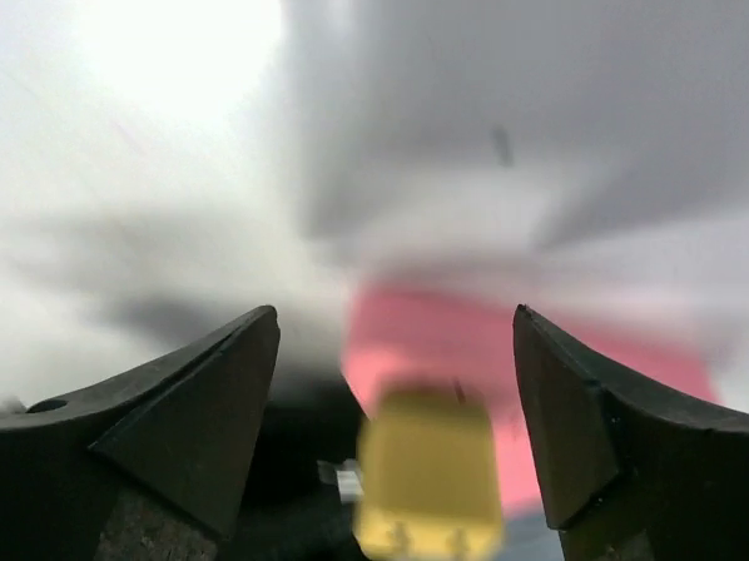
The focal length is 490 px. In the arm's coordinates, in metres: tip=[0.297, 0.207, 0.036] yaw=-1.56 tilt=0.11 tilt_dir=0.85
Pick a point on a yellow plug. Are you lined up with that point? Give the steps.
Yellow plug: pixel (430, 505)
Going straight down, the gripper lands at: (401, 256)
Gap right in the image ≈ 0.015 m
Gap up in the image ≈ -0.041 m
Image right, in the arm's axes = (cos(yaw), sin(yaw)) = (cos(-1.56), sin(-1.56)) = (0.011, -1.000)
Image up, in the arm's axes = (-sin(yaw), cos(yaw)) = (1.000, 0.011)
Move = gap right × image right + gap up × image up = 0.015 × (0.011, -1.000) + (-0.041) × (1.000, 0.011) = (-0.041, -0.015) m
Target = tip + move = (0.297, 0.207) + (-0.041, -0.015) = (0.256, 0.192) m
Distance to move = √((-0.041)² + (-0.015)²) = 0.044 m
Lined up (within 0.02 m)? 0.044 ≥ 0.02, so no
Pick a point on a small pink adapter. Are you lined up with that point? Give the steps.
Small pink adapter: pixel (410, 338)
Going straight down, the gripper lands at: (401, 256)
Gap right in the image ≈ 0.005 m
Gap up in the image ≈ -0.022 m
Image right, in the arm's axes = (cos(yaw), sin(yaw)) = (cos(-1.56), sin(-1.56)) = (0.011, -1.000)
Image up, in the arm's axes = (-sin(yaw), cos(yaw)) = (1.000, 0.011)
Move = gap right × image right + gap up × image up = 0.005 × (0.011, -1.000) + (-0.022) × (1.000, 0.011) = (-0.022, -0.005) m
Target = tip + move = (0.297, 0.207) + (-0.022, -0.005) = (0.275, 0.202) m
Distance to move = √((-0.022)² + (-0.005)²) = 0.023 m
Lined up (within 0.02 m)? 0.023 ≥ 0.02, so no
